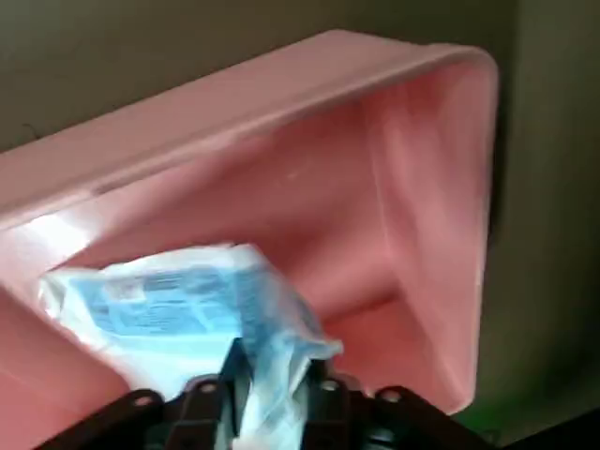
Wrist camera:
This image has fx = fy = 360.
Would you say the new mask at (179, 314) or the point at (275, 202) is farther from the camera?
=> the point at (275, 202)
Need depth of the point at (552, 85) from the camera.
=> about 23.0cm
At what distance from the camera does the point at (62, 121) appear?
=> about 18.0cm
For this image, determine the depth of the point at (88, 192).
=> about 10.1cm
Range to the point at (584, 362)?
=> about 50.6cm
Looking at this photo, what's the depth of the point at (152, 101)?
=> about 17.4cm
